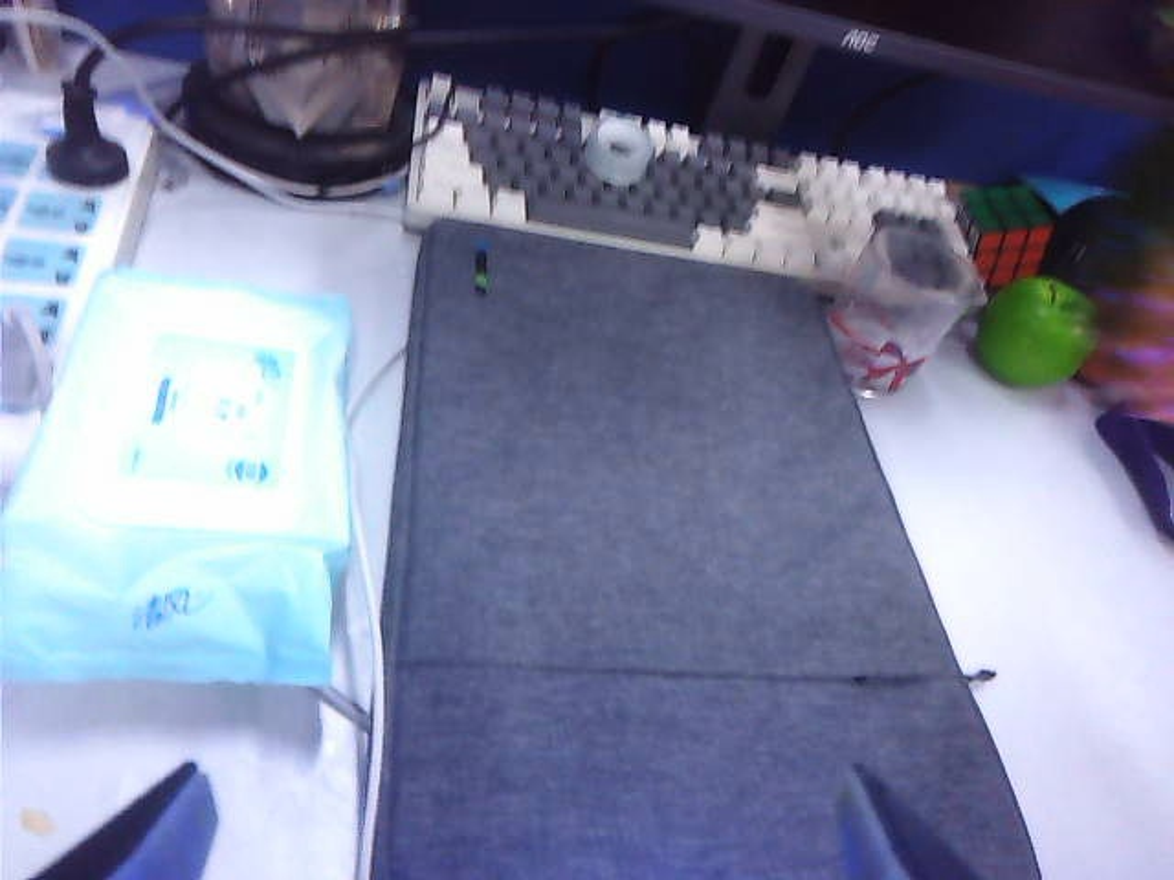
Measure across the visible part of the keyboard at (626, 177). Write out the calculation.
Real span ≈ 43.0 cm
Endpoints: (414, 150), (955, 220)
Apparent span = √((955 − 414)² + (220 − 150)²) = 546 px
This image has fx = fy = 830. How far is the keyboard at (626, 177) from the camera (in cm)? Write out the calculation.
Distance = focal length × real span ÷ apparent span = 830 × 43.0 ÷ 546 = 65.4 cm
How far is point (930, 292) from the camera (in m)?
0.53
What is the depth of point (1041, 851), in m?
0.38
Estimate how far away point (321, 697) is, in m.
0.34
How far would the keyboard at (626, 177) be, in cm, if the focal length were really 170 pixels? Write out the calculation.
Distance = focal length × real span ÷ apparent span = 170 × 43.0 ÷ 546 = 13.4 cm
